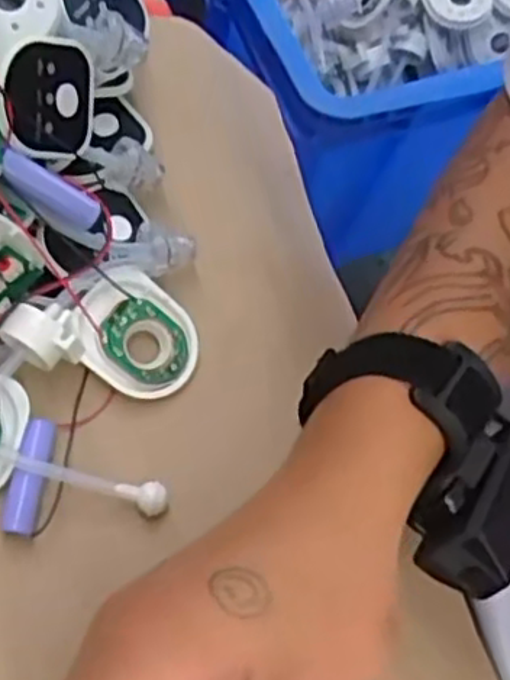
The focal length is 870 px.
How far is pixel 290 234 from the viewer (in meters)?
0.433

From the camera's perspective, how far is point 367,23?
0.682 m

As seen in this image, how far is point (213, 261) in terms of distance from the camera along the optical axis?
0.409 meters

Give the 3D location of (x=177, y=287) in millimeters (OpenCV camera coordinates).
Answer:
(-36, -23, 397)

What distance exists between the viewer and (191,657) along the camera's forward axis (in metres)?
0.247

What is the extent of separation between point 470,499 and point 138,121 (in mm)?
234

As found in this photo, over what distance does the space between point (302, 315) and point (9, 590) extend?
174mm

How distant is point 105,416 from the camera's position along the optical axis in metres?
0.381

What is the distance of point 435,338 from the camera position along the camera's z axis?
32.5 cm

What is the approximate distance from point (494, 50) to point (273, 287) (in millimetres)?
421

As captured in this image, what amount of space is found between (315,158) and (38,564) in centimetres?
33.2

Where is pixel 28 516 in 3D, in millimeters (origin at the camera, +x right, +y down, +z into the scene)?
(-94, 73, 349)

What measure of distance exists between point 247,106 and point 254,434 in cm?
20.6

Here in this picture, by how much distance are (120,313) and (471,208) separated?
0.489 ft

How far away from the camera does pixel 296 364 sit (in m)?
0.389

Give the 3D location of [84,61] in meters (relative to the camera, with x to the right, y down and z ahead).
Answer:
(-0.074, -0.120, 0.373)

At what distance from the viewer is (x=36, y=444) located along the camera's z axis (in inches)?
14.15

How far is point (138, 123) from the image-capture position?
1.400 ft
